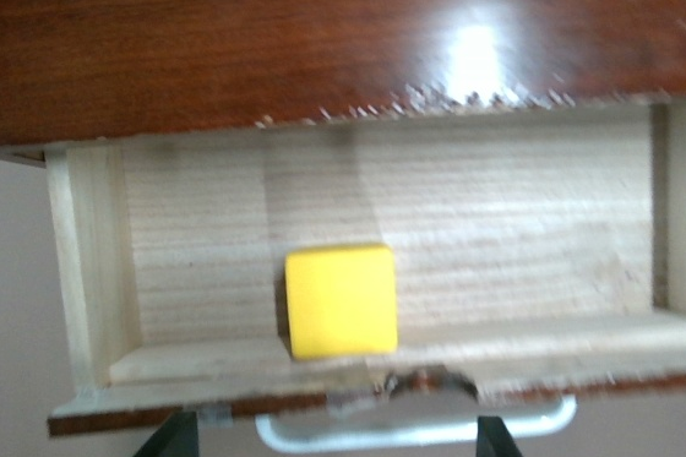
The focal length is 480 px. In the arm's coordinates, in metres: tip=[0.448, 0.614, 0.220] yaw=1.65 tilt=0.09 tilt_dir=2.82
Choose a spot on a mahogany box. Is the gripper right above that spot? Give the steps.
Mahogany box: pixel (344, 33)
Where the gripper would land: (343, 388)
Error right in the image ≈ 0.003 m
Error up in the image ≈ 0.140 m
Image right, in the arm's axes = (cos(yaw), sin(yaw)) = (cos(1.65), sin(1.65)) = (-0.079, 0.997)
Image up, in the arm's axes = (-sin(yaw), cos(yaw)) = (-0.997, -0.079)
Move = error right · image right + error up · image up = 0.003 · (-0.079, 0.997) + 0.140 · (-0.997, -0.079) = (-0.140, -0.008) m
New position = tip + move = (0.448, 0.614) + (-0.140, -0.008) = (0.308, 0.606) m
Length of the move = √((-0.140)² + (-0.008)²) = 0.140 m
Lined up (within 0.02 m)? 0.140 ≥ 0.02, so no
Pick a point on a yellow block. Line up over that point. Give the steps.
Yellow block: pixel (339, 302)
Where the gripper would land: (343, 388)
Error right in the image ≈ -0.001 m
Error up in the image ≈ 0.037 m
Image right, in the arm's axes = (cos(yaw), sin(yaw)) = (cos(1.65), sin(1.65)) = (-0.079, 0.997)
Image up, in the arm's axes = (-sin(yaw), cos(yaw)) = (-0.997, -0.079)
Move = error right · image right + error up · image up = -0.001 · (-0.079, 0.997) + 0.037 · (-0.997, -0.079) = (-0.037, -0.004) m
New position = tip + move = (0.448, 0.614) + (-0.037, -0.004) = (0.411, 0.610) m
Length of the move = √((-0.037)² + (-0.004)²) = 0.037 m
Lined up before the move (within 0.02 m)? 0.037 ≥ 0.02, so no
